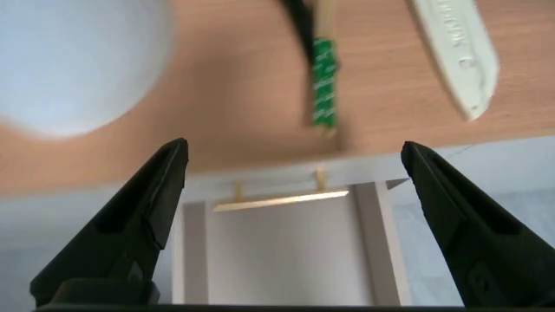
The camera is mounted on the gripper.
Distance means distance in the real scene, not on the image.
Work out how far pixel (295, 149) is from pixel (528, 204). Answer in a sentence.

Pixel (295, 149) and pixel (528, 204) are 1086 mm apart.

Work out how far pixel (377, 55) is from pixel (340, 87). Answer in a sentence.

Pixel (377, 55) and pixel (340, 87) are 40 mm apart.

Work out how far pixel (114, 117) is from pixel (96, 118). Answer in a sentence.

Pixel (114, 117) and pixel (96, 118) are 11 mm apart.

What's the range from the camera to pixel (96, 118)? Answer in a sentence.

From the viewpoint of this photo, pixel (96, 118) is 205 mm away.

